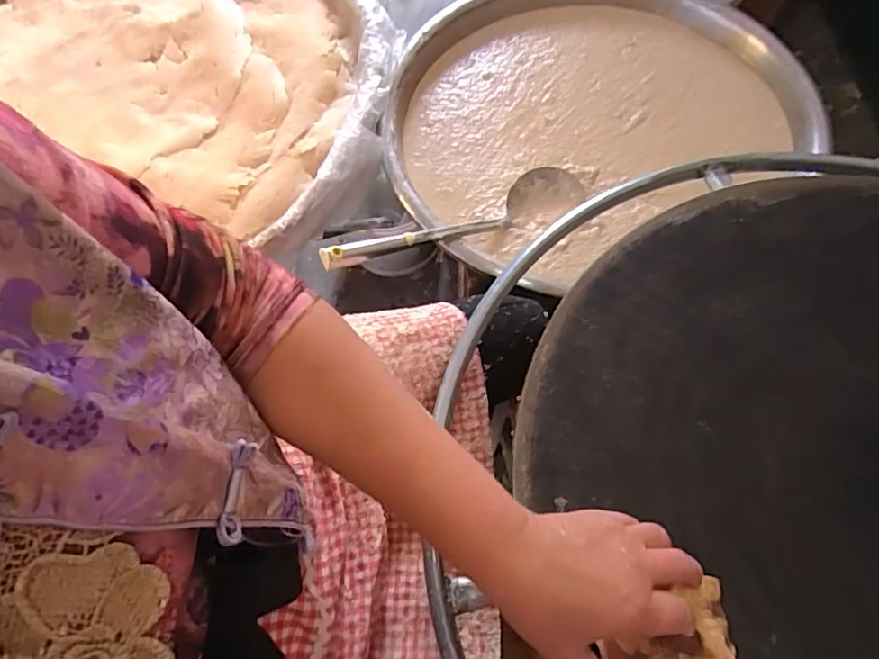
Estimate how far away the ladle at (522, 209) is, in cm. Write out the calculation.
Edges: (328, 269), (576, 177)
Real span ≈ 33.8 cm
Span in pixels = √((576 − 328)² + (269 − 177)²) = 265 px
Focal length ≈ 560 px
Depth = focal length × real span ÷ span in pixels = 560 × 33.8 ÷ 265 = 71.4 cm
